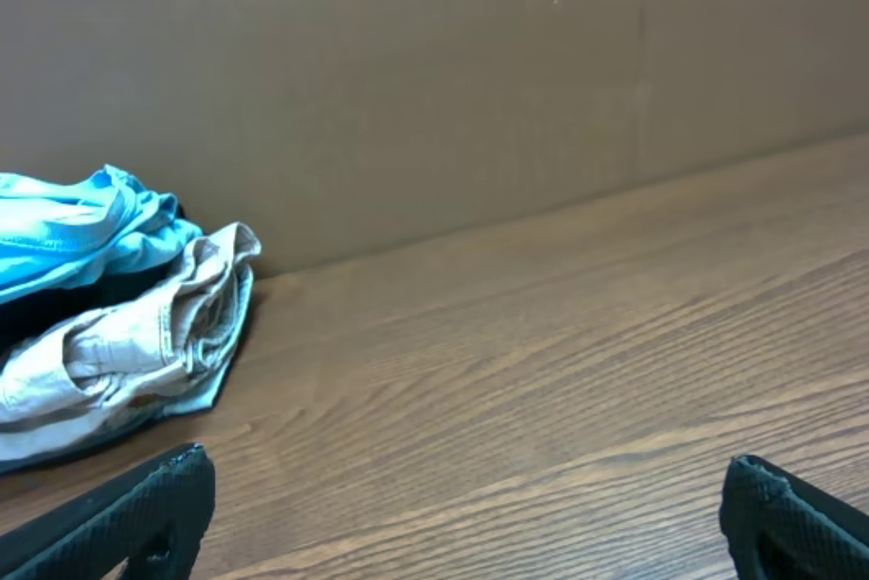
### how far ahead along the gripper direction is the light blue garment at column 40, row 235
about 23.3 cm

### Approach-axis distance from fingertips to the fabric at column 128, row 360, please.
about 21.6 cm

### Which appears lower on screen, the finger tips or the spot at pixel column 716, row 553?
the spot at pixel column 716, row 553

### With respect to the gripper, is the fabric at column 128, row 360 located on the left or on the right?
left

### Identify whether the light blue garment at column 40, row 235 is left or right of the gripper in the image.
left

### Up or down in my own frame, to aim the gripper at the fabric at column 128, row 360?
down

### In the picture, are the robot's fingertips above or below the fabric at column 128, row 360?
below

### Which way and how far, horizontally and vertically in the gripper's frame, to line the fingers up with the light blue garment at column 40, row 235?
left by 26.5 cm, down by 4.3 cm

